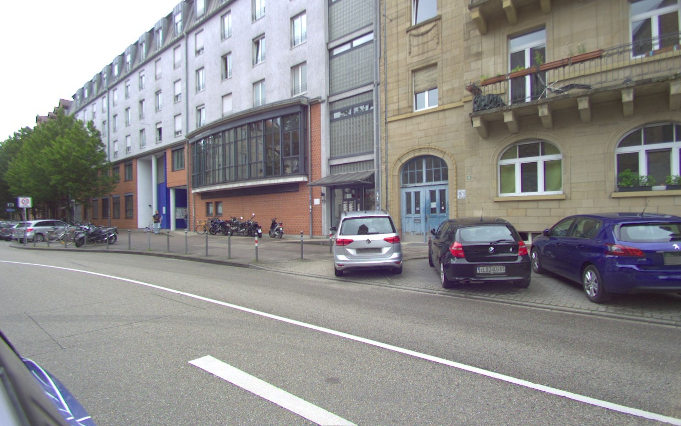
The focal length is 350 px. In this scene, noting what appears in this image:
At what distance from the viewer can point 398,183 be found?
15.7 m

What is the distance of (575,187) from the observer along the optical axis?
11.0 metres

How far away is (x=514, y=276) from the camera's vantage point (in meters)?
6.64

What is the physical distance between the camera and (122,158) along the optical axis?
37.3 meters

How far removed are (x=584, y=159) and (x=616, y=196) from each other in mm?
1341

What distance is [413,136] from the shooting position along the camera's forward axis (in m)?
15.1

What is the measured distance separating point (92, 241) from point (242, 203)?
8.47m

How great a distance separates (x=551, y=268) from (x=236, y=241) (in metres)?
15.8

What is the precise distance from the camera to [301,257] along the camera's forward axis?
12388mm

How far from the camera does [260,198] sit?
22.0 metres

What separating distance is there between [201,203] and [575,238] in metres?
24.6

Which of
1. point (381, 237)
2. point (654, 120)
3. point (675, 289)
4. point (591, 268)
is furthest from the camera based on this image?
point (654, 120)

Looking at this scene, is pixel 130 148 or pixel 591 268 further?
pixel 130 148

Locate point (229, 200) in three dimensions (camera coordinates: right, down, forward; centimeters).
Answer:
(-729, -74, 2431)

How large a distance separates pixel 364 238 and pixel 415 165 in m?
9.97

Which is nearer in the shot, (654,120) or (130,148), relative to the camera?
(654,120)

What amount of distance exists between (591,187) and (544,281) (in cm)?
500

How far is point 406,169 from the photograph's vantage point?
16.8m

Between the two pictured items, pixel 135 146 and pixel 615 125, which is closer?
pixel 615 125

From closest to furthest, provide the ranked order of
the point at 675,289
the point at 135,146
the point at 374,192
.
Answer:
the point at 675,289, the point at 374,192, the point at 135,146

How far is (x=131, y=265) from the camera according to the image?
1283 cm

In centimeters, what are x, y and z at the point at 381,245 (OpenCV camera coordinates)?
(112, 77, 848)

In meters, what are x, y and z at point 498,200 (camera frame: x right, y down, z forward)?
(5.74, -0.40, 12.47)
